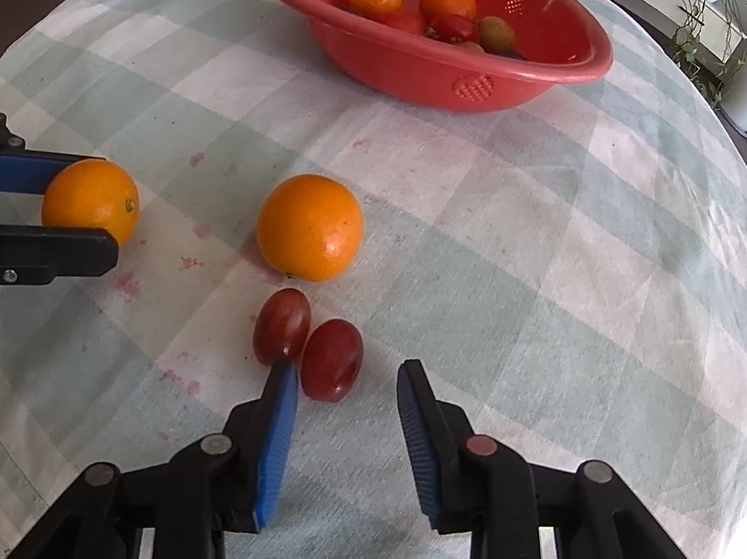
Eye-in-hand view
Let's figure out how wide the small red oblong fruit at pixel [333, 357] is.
1.8 centimetres
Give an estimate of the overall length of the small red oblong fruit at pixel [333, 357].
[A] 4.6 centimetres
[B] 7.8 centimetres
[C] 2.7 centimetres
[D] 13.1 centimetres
[C]
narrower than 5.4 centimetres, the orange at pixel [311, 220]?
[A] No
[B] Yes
[B]
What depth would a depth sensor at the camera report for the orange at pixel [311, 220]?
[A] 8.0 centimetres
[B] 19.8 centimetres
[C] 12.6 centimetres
[C]
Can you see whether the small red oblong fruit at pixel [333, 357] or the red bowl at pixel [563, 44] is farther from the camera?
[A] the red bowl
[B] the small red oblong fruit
[A]
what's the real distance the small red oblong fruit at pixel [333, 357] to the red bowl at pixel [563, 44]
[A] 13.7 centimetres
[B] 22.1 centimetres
[B]
